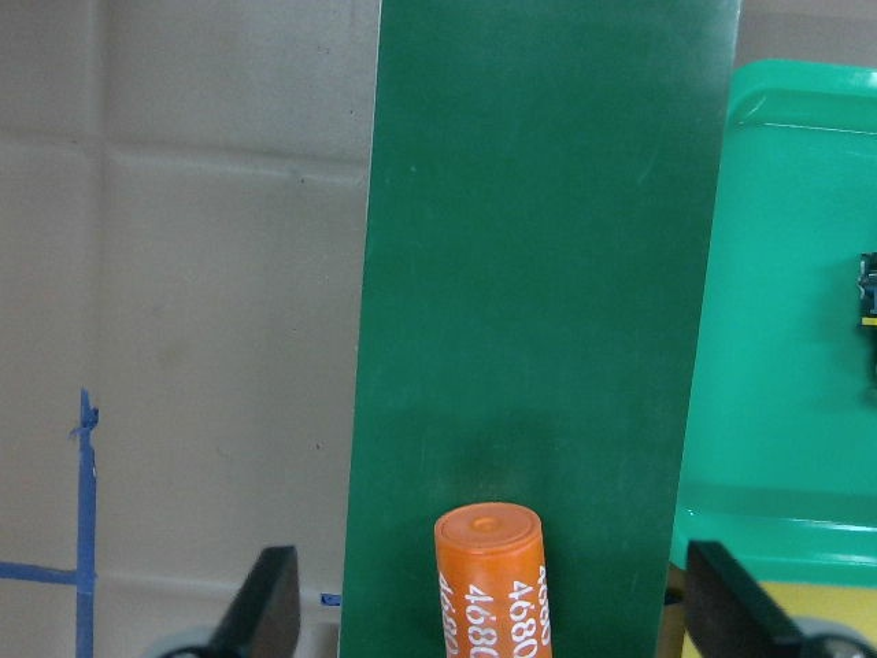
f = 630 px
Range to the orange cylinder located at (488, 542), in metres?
0.246 meters
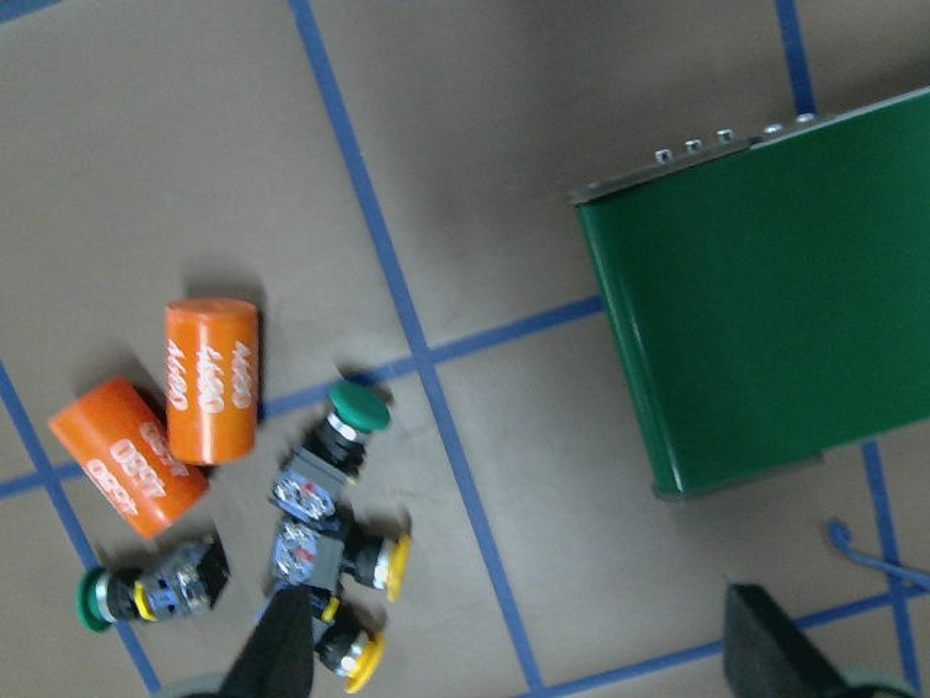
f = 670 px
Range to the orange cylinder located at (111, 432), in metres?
0.353 meters
